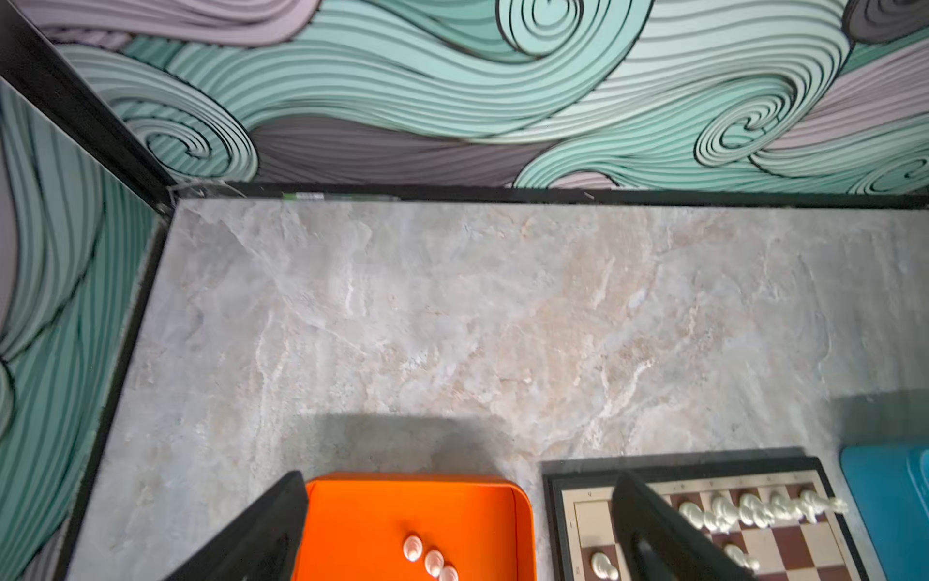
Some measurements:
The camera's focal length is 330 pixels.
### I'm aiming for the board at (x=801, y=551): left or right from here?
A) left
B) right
B

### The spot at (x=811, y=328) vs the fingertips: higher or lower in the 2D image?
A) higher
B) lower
A

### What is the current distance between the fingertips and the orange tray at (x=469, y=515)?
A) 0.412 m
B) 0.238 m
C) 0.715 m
B

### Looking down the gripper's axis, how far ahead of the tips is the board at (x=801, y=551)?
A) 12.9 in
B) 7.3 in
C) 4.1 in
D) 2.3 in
C

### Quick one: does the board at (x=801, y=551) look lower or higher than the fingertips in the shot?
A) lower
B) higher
A

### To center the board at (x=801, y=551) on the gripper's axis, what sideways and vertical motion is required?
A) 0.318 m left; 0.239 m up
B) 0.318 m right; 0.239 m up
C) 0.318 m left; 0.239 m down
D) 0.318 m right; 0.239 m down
D

